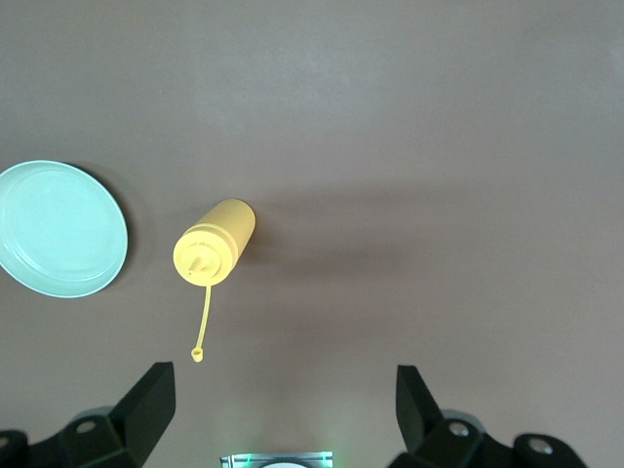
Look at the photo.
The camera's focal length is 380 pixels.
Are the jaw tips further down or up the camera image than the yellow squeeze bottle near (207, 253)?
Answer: In the camera image, the jaw tips appear further down.
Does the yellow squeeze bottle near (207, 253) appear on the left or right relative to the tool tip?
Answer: My answer: left.
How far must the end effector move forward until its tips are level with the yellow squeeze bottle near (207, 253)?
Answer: 22.0 centimetres.
